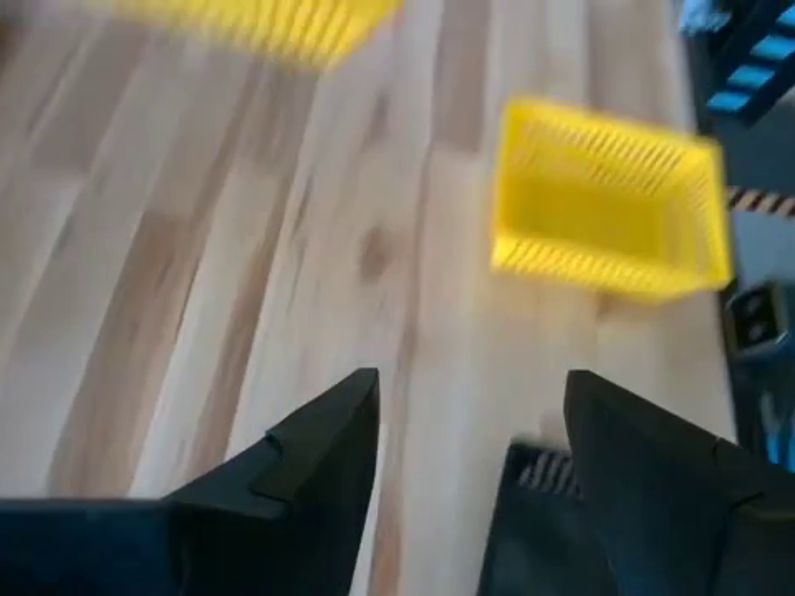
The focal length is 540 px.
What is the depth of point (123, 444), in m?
0.294
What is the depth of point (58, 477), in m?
0.282
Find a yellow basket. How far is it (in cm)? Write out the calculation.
Location: (608, 216)
Opposite edges: (598, 286), (633, 123)
Apparent span = √((633 − 598)² + (286 − 123)²) = 167 px
Actual span ≈ 11.8 cm
Distance from the camera = focal length × actual span ÷ apparent span = 540 × 11.8 ÷ 167 = 38.2 cm
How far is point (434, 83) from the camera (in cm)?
43.6
